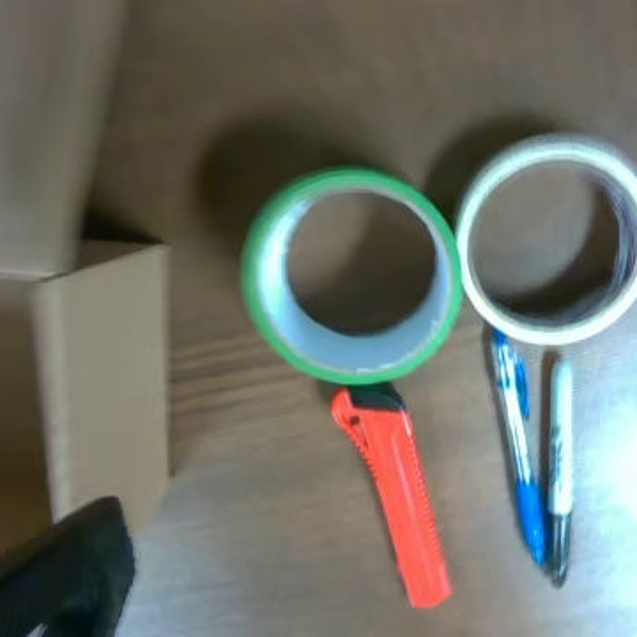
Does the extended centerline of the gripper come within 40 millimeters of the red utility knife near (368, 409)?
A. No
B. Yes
A
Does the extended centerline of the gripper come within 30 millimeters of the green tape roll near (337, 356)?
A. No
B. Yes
A
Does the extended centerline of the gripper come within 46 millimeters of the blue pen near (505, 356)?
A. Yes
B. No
B
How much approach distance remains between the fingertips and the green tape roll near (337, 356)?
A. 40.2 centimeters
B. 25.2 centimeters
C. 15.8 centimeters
C
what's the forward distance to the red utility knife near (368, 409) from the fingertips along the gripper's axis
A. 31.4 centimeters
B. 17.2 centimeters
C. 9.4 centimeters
B
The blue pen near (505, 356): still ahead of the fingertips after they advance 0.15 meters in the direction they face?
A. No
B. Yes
B
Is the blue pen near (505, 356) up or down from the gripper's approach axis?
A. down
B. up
A
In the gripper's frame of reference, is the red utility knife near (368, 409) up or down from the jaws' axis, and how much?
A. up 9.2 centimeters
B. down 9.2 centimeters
B
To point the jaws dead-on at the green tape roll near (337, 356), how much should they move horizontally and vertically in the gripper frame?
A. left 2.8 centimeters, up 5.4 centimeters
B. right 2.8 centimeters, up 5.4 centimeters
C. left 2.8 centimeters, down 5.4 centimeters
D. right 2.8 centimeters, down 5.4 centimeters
C
